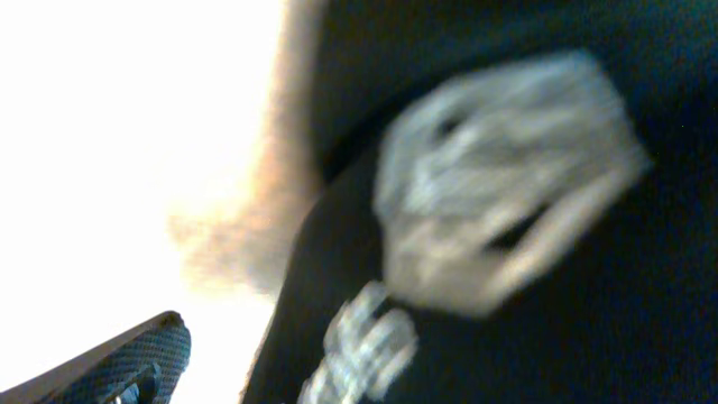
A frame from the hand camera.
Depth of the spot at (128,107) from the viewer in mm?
91
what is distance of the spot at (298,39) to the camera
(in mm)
78
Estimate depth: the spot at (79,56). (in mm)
86
